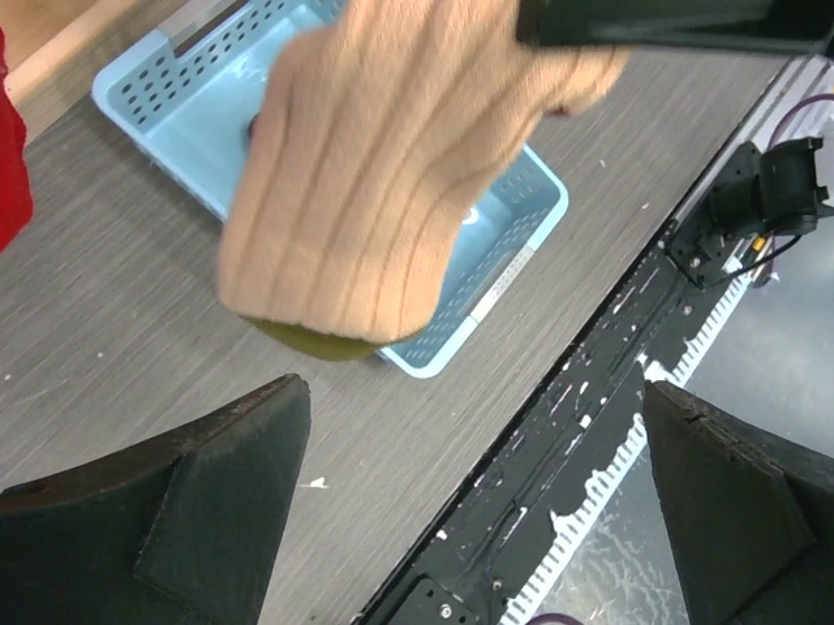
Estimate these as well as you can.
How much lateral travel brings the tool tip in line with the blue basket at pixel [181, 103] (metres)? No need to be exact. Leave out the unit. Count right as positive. -0.24
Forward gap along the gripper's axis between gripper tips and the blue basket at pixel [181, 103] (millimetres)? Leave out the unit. 329
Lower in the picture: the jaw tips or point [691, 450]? point [691, 450]
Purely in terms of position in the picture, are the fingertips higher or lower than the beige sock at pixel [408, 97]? lower
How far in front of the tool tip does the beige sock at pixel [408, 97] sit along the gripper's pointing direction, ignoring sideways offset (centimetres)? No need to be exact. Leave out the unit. 3
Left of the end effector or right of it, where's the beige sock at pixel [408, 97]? left
